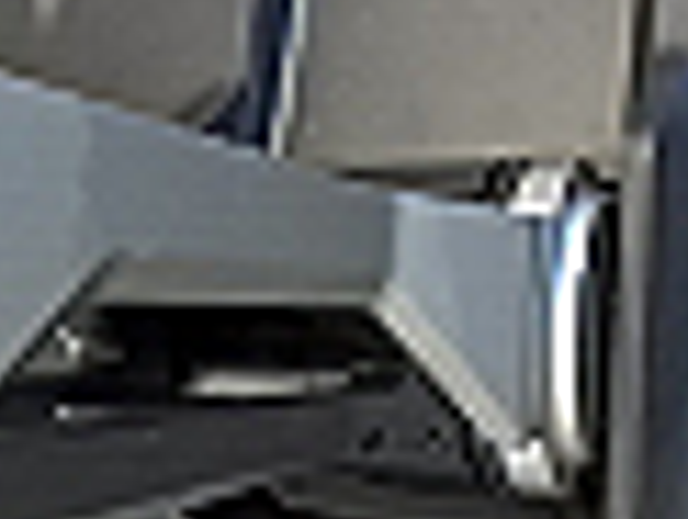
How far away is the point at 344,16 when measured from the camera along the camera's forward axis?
0.527 m

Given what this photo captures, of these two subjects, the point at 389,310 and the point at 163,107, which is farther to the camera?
the point at 163,107

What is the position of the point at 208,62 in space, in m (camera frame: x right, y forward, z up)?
(-0.067, 0.519, 0.098)

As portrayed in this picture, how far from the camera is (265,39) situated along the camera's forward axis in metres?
0.521

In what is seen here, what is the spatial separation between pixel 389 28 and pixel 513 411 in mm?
257

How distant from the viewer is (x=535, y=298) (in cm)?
33.2

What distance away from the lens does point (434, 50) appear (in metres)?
0.500

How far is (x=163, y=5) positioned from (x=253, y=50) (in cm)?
6.0

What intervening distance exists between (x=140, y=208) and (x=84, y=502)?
0.175ft

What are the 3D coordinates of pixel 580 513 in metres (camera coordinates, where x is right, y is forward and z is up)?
(0.098, 0.412, -0.105)

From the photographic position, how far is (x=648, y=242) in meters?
0.363

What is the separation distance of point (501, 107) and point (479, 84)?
18mm

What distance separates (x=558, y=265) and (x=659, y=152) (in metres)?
0.073

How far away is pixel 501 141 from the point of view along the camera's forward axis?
1.539ft

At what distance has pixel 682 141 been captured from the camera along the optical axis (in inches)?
15.31

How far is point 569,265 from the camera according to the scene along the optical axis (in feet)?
1.104

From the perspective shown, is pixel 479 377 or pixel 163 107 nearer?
pixel 479 377

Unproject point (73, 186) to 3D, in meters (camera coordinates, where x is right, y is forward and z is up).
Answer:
(-0.041, 0.155, 0.011)

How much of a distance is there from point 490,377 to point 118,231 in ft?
0.550

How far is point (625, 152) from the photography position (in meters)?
0.367
